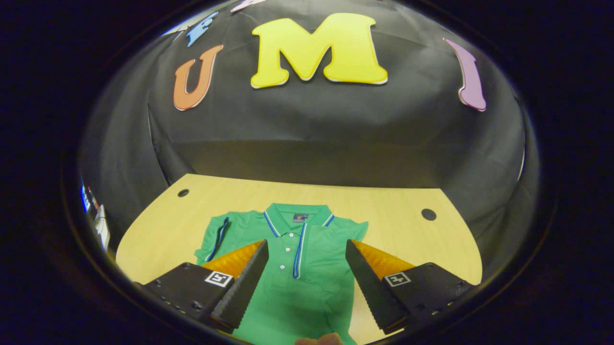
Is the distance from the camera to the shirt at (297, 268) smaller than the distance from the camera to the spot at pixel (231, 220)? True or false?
true
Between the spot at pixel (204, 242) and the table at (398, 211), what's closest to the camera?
The spot at pixel (204, 242), by the look of it.
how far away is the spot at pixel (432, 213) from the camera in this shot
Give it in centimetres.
Roughly 33.6 centimetres.
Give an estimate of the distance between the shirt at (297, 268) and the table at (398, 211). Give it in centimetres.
My estimate is 31.6 centimetres.
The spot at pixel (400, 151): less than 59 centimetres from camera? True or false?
true
